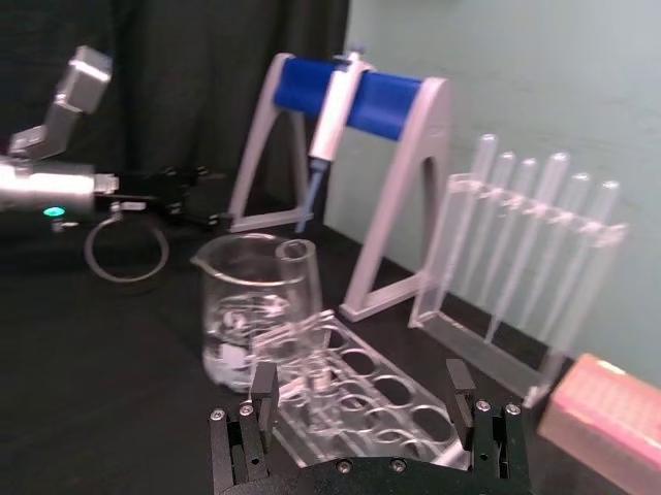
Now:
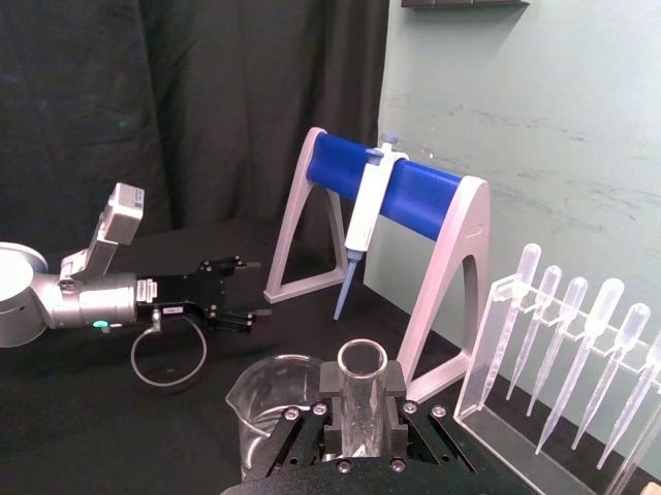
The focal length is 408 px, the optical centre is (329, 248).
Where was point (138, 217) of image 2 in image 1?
[104, 81]
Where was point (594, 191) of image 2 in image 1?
[540, 138]
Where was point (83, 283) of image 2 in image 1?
[37, 163]
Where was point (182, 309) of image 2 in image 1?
[144, 206]
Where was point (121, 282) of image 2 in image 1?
[79, 170]
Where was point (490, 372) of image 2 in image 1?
[447, 270]
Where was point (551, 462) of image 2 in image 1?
[499, 352]
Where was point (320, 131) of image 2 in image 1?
[288, 56]
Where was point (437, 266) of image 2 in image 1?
[400, 163]
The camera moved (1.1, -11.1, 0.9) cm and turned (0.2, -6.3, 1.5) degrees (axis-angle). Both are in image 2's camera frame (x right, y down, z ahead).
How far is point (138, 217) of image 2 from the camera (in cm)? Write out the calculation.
Same point in image 1: (104, 81)
Lens distortion: small
Without the rotation = (104, 81) rotated by (-0.2, 6.3, -1.5) degrees = (156, 96)
Disparity in y = 96 - 217 = -121 px
Pixels from centre = 96 - 248 = -152 px
Depth = (focal length * move down - pixels from centre * move ahead) / disparity = (408 * (-11.1) - (-152) * 0.9) / (-121) = (-4528.8 - (-136.8)) / (-121) = -4392 / (-121) = 36.3 cm
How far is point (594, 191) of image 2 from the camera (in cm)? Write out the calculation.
Same point in image 1: (540, 138)
Lens distortion: small
Without the rotation = (540, 138) rotated by (-0.2, 6.3, -1.5) degrees = (597, 126)
Disparity in y = 126 - 191 = -65 px
Pixels from centre = 126 - 248 = -122 px
Depth = (focal length * move down - pixels from centre * move ahead) / disparity = (408 * (-11.1) - (-122) * 0.9) / (-65) = (-4528.8 - (-109.8)) / (-65) = -4419 / (-65) = 68.0 cm
